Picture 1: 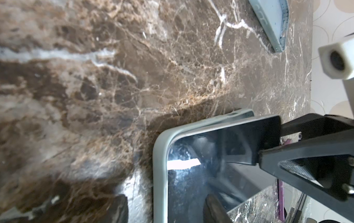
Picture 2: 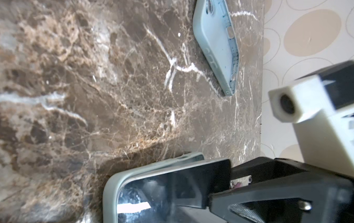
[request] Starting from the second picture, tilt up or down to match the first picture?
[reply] down
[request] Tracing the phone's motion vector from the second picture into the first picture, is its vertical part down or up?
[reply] up
